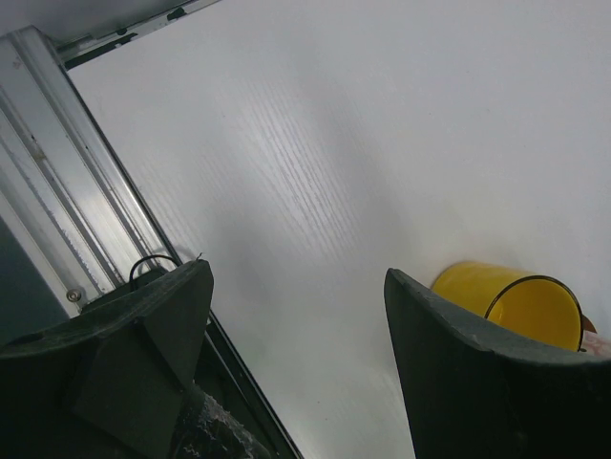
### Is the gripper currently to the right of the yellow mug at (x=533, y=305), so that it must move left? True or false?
False.

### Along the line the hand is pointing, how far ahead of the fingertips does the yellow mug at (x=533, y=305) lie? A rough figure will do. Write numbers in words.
Seventy-one millimetres.

